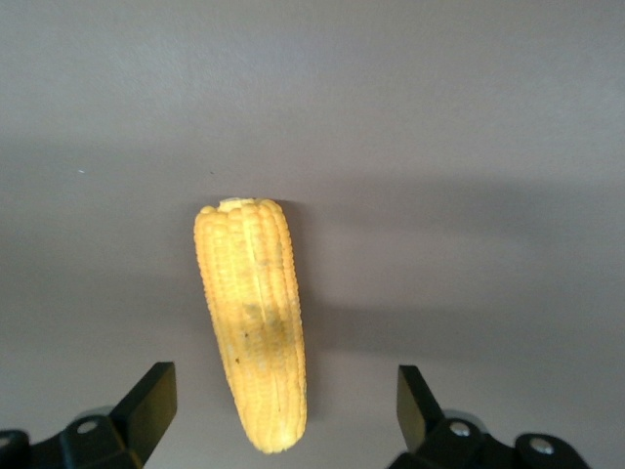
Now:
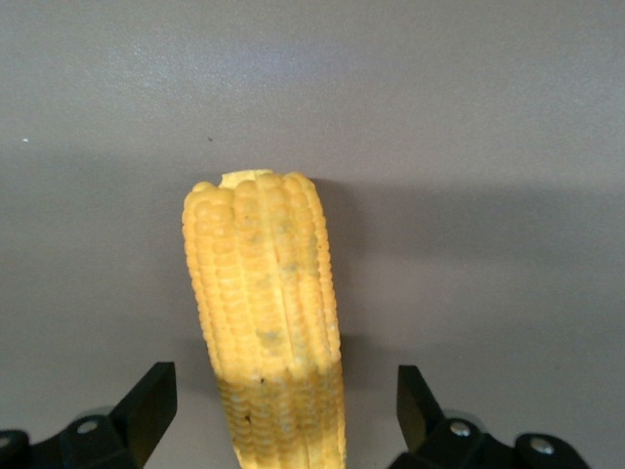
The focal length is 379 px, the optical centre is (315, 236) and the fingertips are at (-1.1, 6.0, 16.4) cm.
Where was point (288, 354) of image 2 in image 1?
[263, 318]
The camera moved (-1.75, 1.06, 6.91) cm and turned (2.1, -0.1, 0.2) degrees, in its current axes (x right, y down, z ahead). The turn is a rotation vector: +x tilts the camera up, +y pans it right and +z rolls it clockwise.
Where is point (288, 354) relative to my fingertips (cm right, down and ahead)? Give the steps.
Same point in image 1: (263, 318)
Lens distortion: small
With the camera's turn undone = (263, 318) rotated by (-2.1, 0.1, -0.2) degrees = (264, 333)
Disparity in x = 264 - 288 = -24 px
Pixels from centre = 264 - 315 = -51 px
Depth = (focal length × move right - pixels from centre × move ahead) / disparity = (379 × (-1.75) - (-51) × 6.91) / (-24) = (-663.25 - (-352.41)) / (-24) = -310.84 / (-24) = 13.0 cm
Right of the camera = (x - centre x) × depth / focal length = (288 - 315) × 13.0 / 379 = -0.9 cm
Down from the camera = (y - centre y) × depth / focal length = (354 - 236) × 13.0 / 379 = 4.0 cm
From the fingertips = (right, down, depth) - fingertips = (-0.9, 4.0, 13.0) - (-1.1, 6.0, 16.4) = (0.2, -2.0, -3.4) cm
Between the fingers? no
